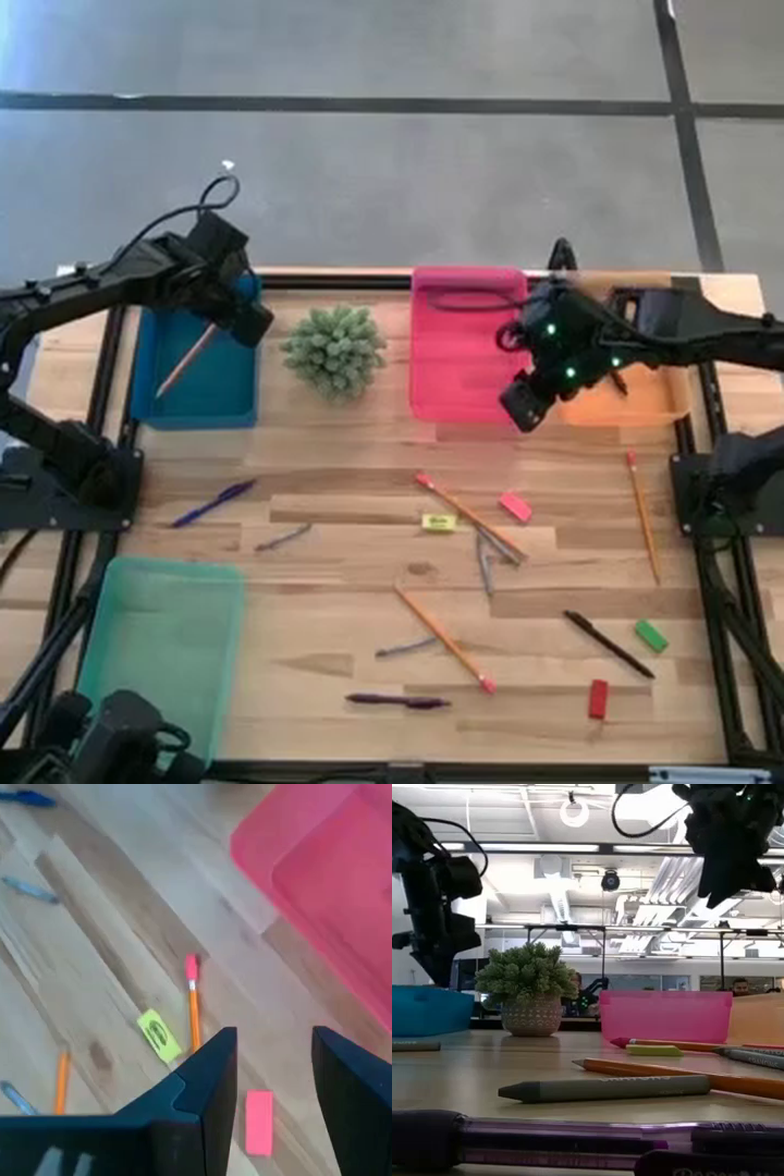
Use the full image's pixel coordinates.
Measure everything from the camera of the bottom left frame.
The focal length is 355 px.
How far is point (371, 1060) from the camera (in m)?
0.082
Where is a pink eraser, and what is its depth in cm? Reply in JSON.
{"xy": [258, 1121], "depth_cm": 29.1}
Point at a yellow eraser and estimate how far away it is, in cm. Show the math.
Position in the image: (158, 1033)
Edges: (143, 1013), (175, 1059)
Span in pixels = √((175 - 143)² + (1059 - 1013)²) = 56 px
Actual span ≈ 5.4 cm
Distance from the camera = focal length · actual span / span in pixels = 355 · 5.4 / 56 = 34.2 cm
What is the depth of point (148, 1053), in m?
0.332
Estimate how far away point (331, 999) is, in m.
0.283
